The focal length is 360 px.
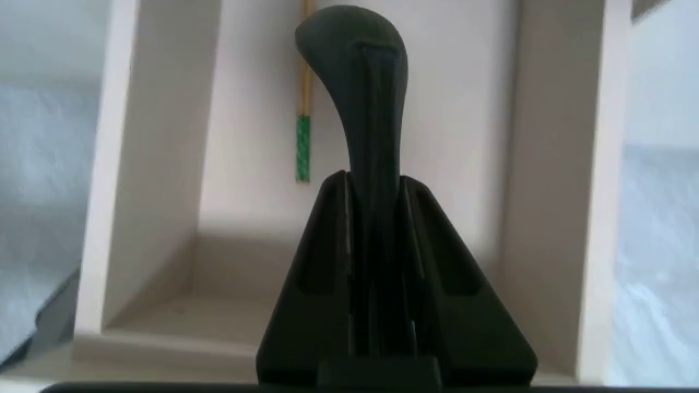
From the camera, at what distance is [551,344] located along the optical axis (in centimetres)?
26.1

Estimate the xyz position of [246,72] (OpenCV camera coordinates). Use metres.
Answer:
(-0.115, -0.139, 0.404)

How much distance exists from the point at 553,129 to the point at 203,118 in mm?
336

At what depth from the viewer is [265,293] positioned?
395mm

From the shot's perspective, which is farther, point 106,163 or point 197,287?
point 197,287

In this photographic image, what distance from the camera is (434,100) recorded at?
41.2 centimetres

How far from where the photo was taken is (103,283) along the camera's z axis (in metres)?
0.246

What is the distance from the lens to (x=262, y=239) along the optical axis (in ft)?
1.313

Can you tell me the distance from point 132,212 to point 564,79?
1.159ft

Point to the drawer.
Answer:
[142,164]

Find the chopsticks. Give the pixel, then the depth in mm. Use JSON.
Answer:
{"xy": [304, 131], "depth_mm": 396}

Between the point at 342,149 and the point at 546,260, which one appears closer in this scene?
the point at 546,260

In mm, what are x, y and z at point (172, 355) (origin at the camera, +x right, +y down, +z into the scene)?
(-123, 113, 249)

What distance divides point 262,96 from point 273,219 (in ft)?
0.464

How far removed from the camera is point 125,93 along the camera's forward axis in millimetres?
253

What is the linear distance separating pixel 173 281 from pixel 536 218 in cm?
34.0

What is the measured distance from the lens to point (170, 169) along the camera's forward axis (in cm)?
32.1

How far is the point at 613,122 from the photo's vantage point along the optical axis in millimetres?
236
